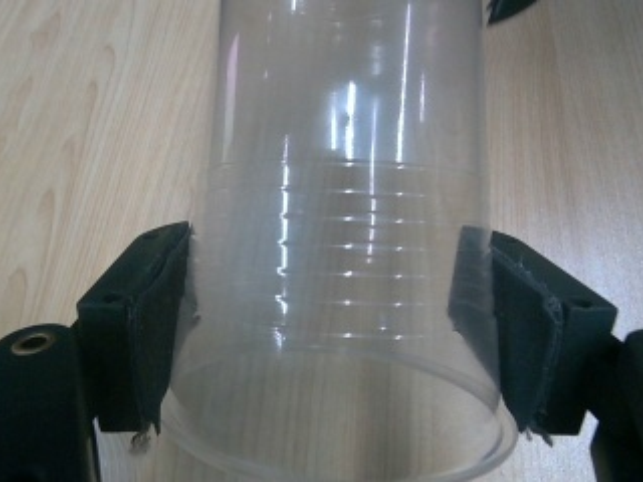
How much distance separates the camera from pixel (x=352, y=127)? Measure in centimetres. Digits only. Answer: 9.1
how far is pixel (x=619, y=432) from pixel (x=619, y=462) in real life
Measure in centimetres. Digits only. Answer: 0.4
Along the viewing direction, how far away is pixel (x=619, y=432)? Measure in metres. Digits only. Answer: 0.066
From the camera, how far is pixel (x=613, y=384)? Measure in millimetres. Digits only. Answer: 69
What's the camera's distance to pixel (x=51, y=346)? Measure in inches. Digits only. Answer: 2.5
